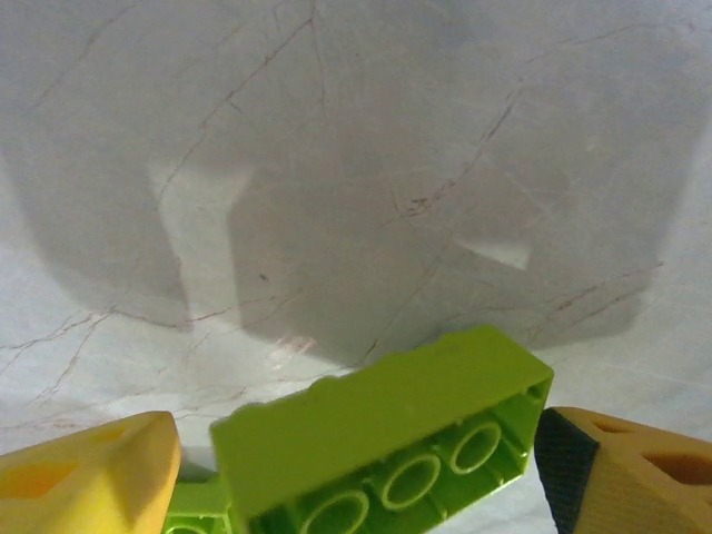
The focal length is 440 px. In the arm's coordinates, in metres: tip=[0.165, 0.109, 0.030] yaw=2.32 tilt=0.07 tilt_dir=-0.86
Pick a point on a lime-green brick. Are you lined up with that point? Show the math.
Lime-green brick: at (378, 445)
Spot straight below the gripper: (357, 433)
Offset right in the picture ≈ 0.005 m
Offset up in the picture ≈ 0.009 m, after correcting for the viewing angle (in raw pixels, the point is below the landing spot)
Picture right, in the arm's axes = (cos(yaw), sin(yaw)) = (cos(2.32), sin(2.32)) = (-0.681, 0.732)
Picture up, in the arm's axes = (-sin(yaw), cos(yaw)) = (-0.732, -0.681)
Move = offset right · picture right + offset up · picture up = 0.005 · (-0.681, 0.732) + 0.009 · (-0.732, -0.681) = (-0.010, -0.002) m
New position = tip + move = (0.165, 0.109) + (-0.010, -0.002) = (0.155, 0.107) m
Distance to move = √((-0.010)² + (-0.002)²) = 0.010 m
Lined up (within 0.02 m)? 0.010 < 0.02, so yes
